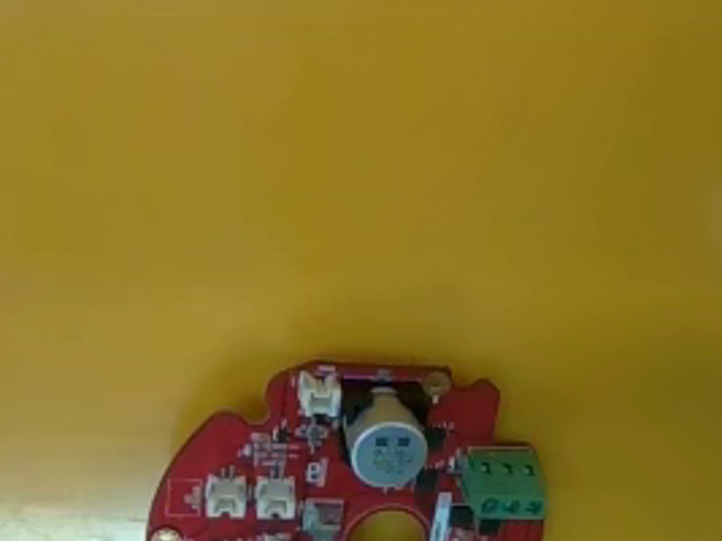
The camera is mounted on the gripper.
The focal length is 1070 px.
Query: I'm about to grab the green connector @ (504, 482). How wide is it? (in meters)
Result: 0.018 meters or so.
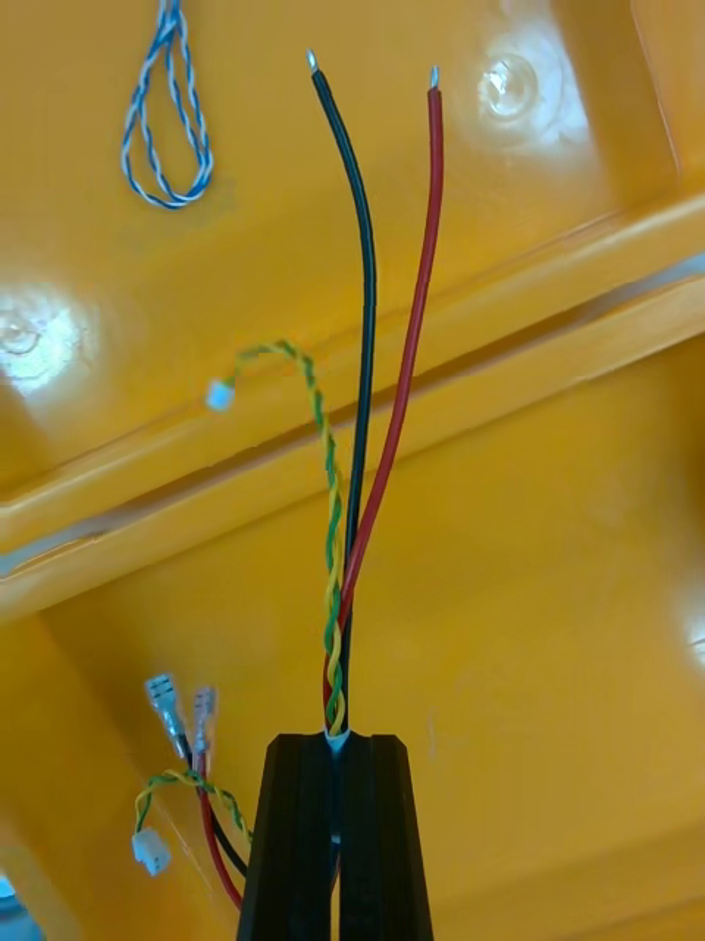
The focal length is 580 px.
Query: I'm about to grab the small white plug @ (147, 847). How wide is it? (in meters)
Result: 0.013 meters or so.
